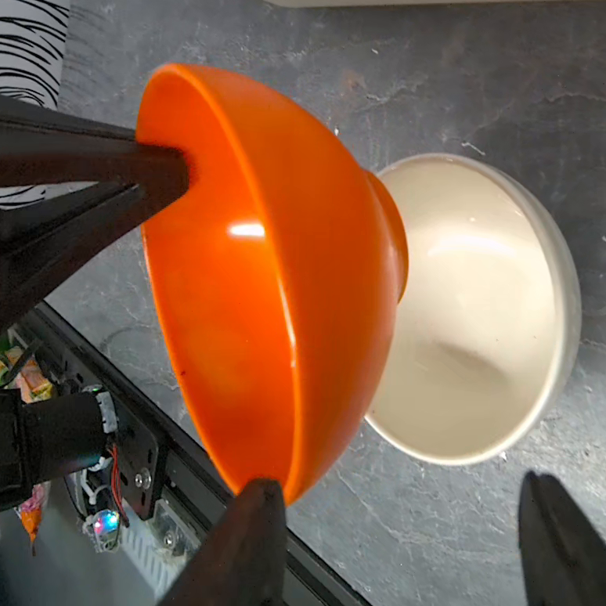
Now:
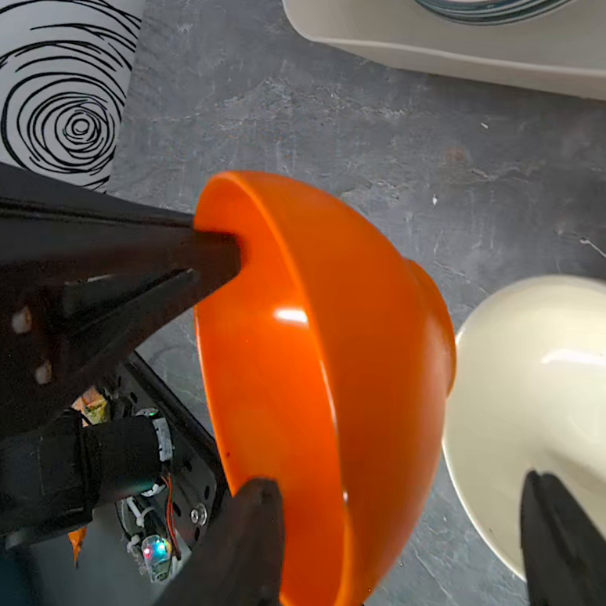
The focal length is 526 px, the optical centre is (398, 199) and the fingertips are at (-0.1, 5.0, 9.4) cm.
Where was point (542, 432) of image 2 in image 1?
[433, 327]
